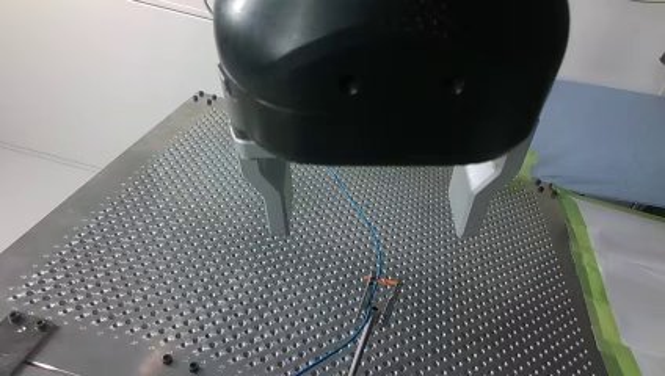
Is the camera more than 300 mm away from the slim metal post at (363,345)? Yes.
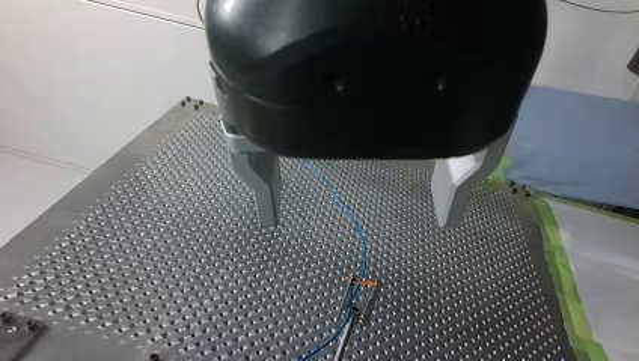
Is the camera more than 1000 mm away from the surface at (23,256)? No.
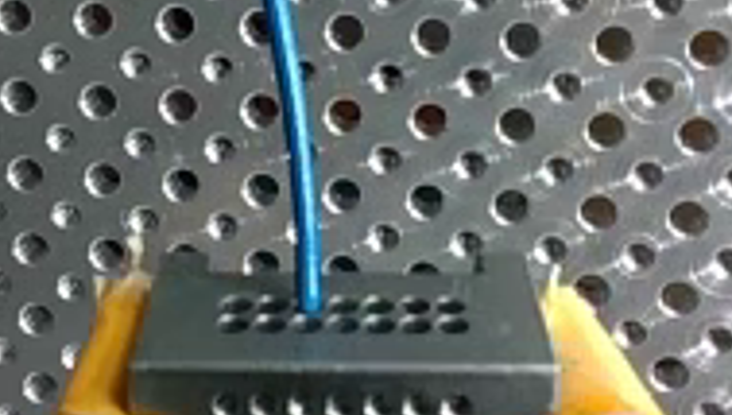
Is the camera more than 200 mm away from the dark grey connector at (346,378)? No.
